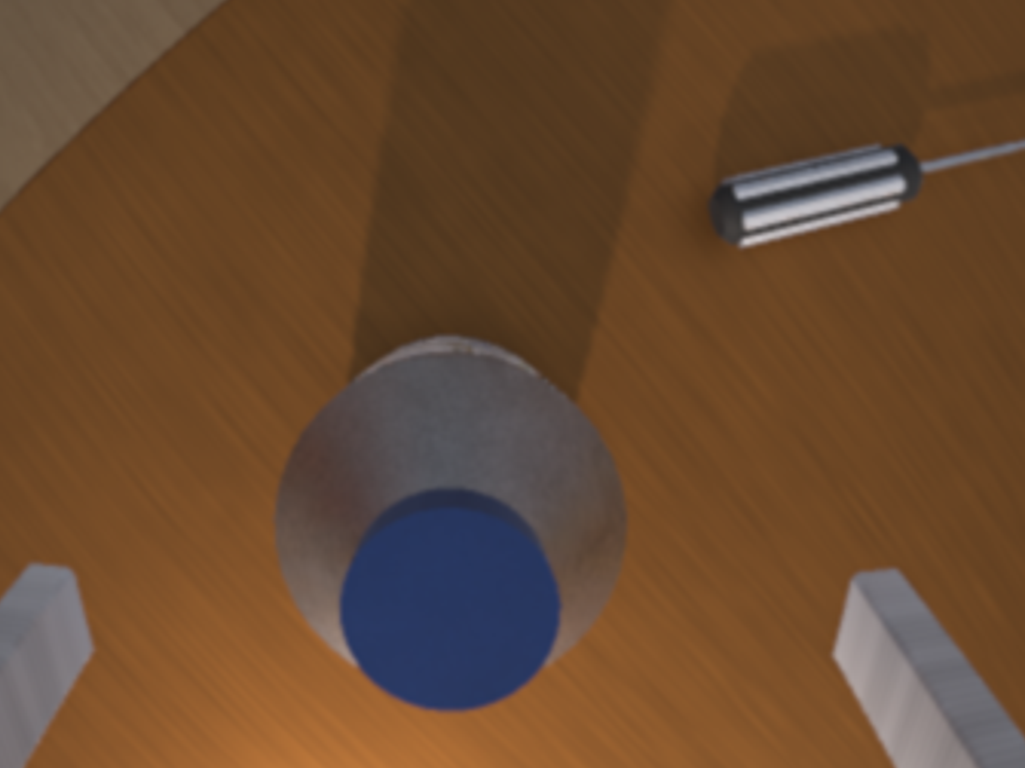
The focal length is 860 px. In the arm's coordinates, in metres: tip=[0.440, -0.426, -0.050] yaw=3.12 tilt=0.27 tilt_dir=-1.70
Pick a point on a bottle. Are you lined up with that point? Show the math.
Bottle: pixel (451, 552)
Spot straight below the gripper: (459, 612)
Error right in the picture: about -0.001 m
Error up in the picture: about 0.009 m
Picture right, in the arm's axes = (cos(yaw), sin(yaw)) = (cos(3.12), sin(3.12)) = (-1.000, 0.022)
Picture up, in the arm's axes = (-sin(yaw), cos(yaw)) = (-0.022, -1.000)
Move = error right * picture right + error up * picture up = -0.001 * (-1.000, 0.022) + 0.009 * (-0.022, -1.000) = (0.001, -0.009) m
Goal = tip + move = (0.440, -0.426) + (0.001, -0.009) = (0.441, -0.435) m
Distance to move = sqrt(0.001^2 + (-0.009)^2) = 0.009 m
Lined up (within 0.02 m)? 0.009 < 0.02, so yes
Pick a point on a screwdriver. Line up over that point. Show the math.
Screwdriver: pixel (827, 191)
Spot straight below the gripper: (459, 612)
Error right in the picture: about 0.107 m
Error up in the picture: about 0.074 m
Picture right, in the arm's axes = (cos(yaw), sin(yaw)) = (cos(3.12), sin(3.12)) = (-1.000, 0.022)
Picture up, in the arm's axes = (-sin(yaw), cos(yaw)) = (-0.022, -1.000)
Move = error right * picture right + error up * picture up = 0.107 * (-1.000, 0.022) + 0.074 * (-0.022, -1.000) = (-0.109, -0.072) m
Goal = tip + move = (0.440, -0.426) + (-0.109, -0.072) = (0.331, -0.498) m
Distance to move = sqrt((-0.109)^2 + (-0.072)^2) = 0.131 m
Lined up already (within 0.02 m)? 0.131 >= 0.02, so no
